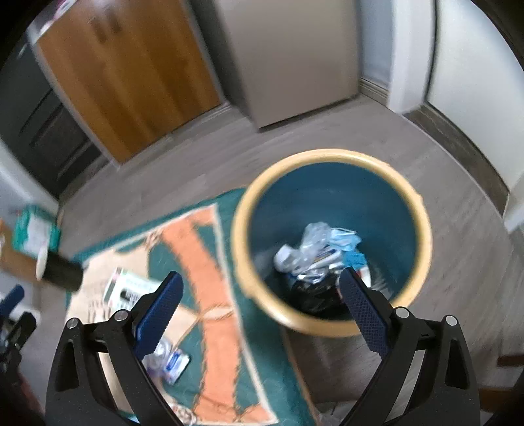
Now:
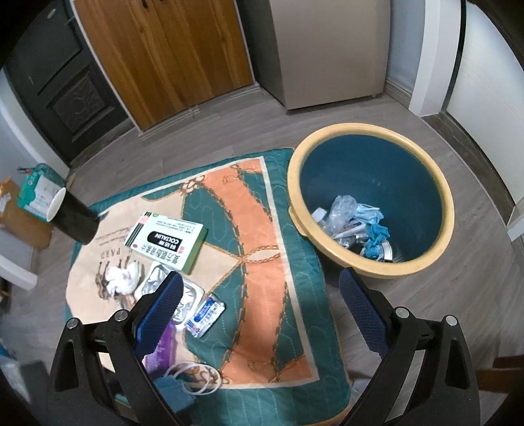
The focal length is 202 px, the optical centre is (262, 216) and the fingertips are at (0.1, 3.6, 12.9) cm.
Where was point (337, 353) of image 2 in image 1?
[297, 397]
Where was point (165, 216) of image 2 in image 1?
[132, 273]
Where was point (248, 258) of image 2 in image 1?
[204, 315]
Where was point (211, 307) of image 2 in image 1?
[178, 359]
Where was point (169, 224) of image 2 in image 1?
[136, 283]
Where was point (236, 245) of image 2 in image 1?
[194, 302]
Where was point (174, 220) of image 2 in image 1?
[139, 279]
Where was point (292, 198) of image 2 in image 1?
[237, 258]
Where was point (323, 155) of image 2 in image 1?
[279, 191]
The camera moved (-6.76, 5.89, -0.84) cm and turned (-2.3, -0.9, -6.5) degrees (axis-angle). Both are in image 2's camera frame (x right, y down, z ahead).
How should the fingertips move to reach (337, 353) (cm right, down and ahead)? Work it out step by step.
In image 1: (297, 397)
Lens distortion: too large to triangulate
Estimated depth ≈ 17.7 cm
Right of the camera ≈ 8.5 cm
Down from the camera ≈ 15.3 cm
Offset = (right, down, depth) - fingertips = (8.5, 15.3, 17.7) - (0.1, 3.6, 12.9) = (8.4, 11.7, 4.8) cm
If I closed now, would that point be between the fingertips? no
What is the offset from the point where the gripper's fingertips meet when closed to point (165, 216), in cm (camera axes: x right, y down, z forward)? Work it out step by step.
In image 1: (132, 273)
Lens distortion: too large to triangulate
Estimated depth ≈ 28.6 cm
Right of the camera ≈ -14.9 cm
Down from the camera ≈ -0.1 cm
Offset = (right, down, depth) - fingertips = (-14.9, -0.1, 28.6) - (0.1, 3.6, 12.9) = (-15.0, -3.7, 15.7) cm
If I closed now, would that point be between the fingertips? no
